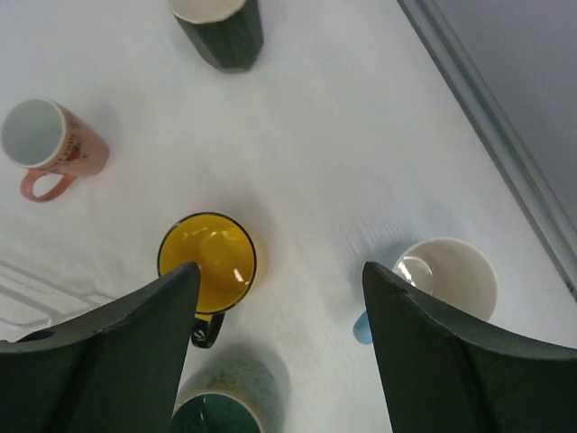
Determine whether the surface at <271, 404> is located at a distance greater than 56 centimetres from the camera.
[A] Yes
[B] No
[B]
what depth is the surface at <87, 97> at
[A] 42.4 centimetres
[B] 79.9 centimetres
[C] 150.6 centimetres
[A]
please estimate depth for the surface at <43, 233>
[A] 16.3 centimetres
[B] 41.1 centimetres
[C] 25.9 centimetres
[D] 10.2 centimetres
[B]
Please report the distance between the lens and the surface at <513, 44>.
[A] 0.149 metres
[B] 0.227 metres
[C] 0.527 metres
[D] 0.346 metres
[D]
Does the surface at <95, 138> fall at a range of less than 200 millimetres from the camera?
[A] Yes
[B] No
[B]
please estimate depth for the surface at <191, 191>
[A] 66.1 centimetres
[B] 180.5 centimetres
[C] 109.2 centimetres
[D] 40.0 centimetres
[D]
